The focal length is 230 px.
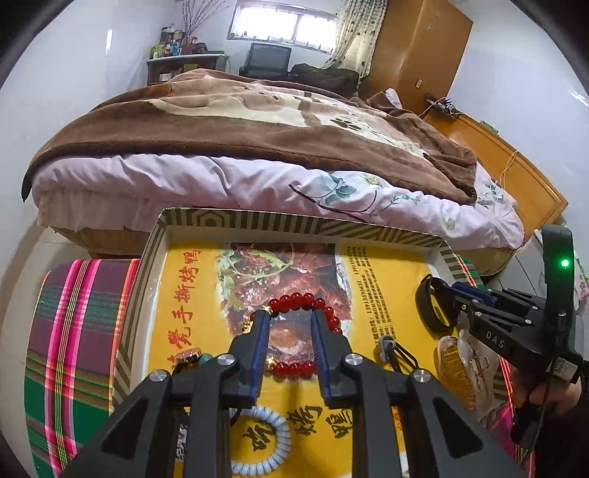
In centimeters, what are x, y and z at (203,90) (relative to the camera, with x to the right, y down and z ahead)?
(-34.9, -66.2, 66.4)

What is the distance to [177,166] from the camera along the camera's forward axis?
1.201 feet

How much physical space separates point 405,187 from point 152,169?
618 mm

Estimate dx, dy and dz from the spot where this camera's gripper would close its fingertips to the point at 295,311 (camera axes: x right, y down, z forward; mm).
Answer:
(3, 9, 48)

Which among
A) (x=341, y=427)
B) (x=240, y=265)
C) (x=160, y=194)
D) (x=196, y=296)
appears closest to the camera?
(x=341, y=427)

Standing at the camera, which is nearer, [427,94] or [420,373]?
[420,373]

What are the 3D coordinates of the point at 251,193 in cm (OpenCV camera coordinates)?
(-7.5, -11.8, 39.9)

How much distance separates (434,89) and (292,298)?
2291 millimetres

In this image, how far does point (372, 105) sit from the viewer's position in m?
1.448

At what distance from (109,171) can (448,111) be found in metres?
2.129

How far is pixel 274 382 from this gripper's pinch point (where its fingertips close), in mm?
53

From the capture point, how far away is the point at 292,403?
0.131m

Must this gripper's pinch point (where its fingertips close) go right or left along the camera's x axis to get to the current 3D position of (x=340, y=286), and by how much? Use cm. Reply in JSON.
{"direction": "right", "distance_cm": 4.5}

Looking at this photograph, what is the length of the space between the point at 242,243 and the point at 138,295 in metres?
0.109

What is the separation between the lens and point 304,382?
0.142m

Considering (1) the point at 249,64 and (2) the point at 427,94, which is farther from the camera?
(1) the point at 249,64

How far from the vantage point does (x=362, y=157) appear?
1.914 feet

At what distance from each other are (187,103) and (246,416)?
75.8 centimetres

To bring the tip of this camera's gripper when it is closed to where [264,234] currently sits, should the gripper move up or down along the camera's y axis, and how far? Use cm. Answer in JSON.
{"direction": "up", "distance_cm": 5.7}

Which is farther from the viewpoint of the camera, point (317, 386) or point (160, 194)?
point (160, 194)

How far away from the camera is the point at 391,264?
0.793ft

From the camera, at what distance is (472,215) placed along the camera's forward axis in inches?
23.17

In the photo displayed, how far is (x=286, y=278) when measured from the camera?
0.650ft

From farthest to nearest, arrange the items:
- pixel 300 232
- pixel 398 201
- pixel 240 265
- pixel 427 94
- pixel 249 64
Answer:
pixel 249 64 → pixel 427 94 → pixel 398 201 → pixel 300 232 → pixel 240 265

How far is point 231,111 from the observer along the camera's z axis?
59.3cm

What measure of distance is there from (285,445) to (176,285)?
0.481ft

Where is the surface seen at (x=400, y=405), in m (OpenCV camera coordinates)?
(0.041, 0.056, 0.065)
